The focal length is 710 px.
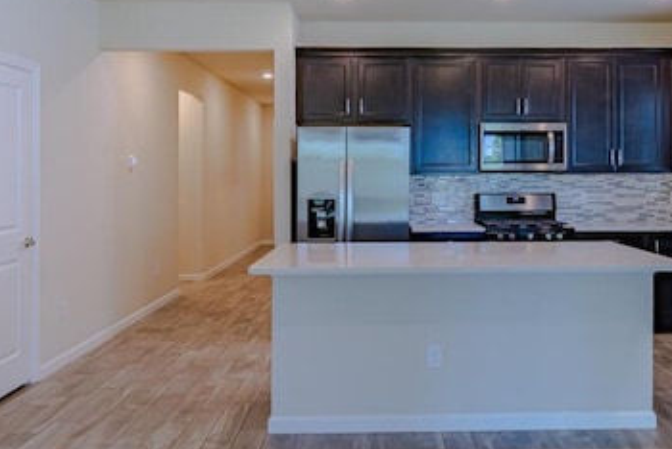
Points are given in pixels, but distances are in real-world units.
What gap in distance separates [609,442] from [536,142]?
10.6ft

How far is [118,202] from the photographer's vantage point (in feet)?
20.6

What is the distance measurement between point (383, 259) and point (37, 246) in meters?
2.56

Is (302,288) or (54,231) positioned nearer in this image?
(302,288)

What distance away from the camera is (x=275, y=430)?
3.74 m

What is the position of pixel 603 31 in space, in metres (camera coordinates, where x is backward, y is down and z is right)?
(-6.30, -1.77, 2.46)

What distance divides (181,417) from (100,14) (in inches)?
135

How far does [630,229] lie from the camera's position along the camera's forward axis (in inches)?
230

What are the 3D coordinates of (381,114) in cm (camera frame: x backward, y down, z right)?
(-615, -96, 40)

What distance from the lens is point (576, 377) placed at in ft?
12.1

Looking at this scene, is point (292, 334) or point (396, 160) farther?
point (396, 160)

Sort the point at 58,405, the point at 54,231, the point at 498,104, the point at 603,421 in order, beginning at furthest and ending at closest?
the point at 498,104
the point at 54,231
the point at 58,405
the point at 603,421

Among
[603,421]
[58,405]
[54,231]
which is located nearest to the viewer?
[603,421]

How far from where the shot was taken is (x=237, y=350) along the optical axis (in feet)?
18.6

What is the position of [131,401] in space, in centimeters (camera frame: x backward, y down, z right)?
(-438, 108, -123)

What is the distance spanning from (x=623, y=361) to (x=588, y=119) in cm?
302

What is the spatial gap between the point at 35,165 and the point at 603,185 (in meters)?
4.73

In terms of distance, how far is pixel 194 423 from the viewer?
3.96 meters

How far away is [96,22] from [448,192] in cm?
328

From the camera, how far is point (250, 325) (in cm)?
661

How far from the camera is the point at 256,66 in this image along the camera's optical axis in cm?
884

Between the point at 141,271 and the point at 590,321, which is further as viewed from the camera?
the point at 141,271

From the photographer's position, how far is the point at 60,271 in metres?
5.22
